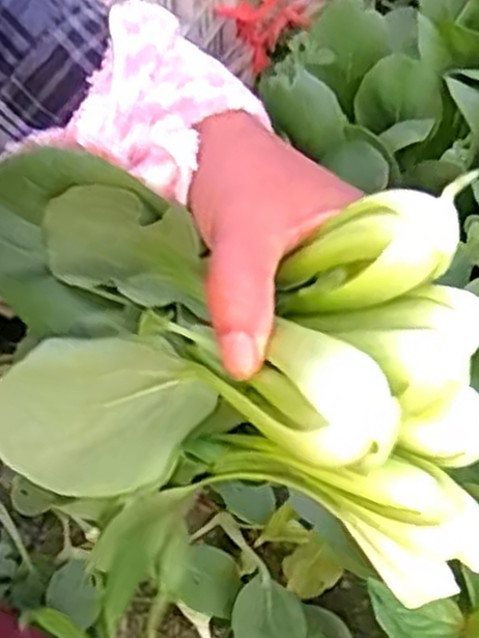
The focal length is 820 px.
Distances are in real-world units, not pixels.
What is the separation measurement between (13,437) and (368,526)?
0.14 meters

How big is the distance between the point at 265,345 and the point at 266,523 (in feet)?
1.03

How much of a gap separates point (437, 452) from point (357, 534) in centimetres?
5.4

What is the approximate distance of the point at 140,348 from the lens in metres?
0.30

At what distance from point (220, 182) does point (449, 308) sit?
9.2 cm

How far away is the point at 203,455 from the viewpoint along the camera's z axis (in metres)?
0.29

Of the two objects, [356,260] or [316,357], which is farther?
[356,260]

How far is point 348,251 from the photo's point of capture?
275 mm

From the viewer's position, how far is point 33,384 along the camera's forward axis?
0.31m

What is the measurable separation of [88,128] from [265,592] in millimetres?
304

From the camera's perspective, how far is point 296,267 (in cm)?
29.0

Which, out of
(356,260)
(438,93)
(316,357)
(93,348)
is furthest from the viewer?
(438,93)

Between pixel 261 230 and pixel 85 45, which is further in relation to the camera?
pixel 85 45

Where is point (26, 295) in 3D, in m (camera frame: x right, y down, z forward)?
(-0.082, -0.008, 0.325)

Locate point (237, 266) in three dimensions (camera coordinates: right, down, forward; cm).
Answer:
(0.0, -1.7, 27.0)

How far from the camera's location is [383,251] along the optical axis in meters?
0.27

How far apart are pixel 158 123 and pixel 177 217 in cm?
3.4

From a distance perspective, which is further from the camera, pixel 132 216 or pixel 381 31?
pixel 381 31

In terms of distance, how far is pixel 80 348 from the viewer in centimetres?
30.4

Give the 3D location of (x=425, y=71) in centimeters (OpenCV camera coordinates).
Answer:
(13.7, -17.9, 61.0)

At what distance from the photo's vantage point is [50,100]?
32.8cm

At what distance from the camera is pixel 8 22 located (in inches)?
12.78

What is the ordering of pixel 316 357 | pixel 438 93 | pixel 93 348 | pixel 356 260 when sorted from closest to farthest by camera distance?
pixel 316 357
pixel 356 260
pixel 93 348
pixel 438 93
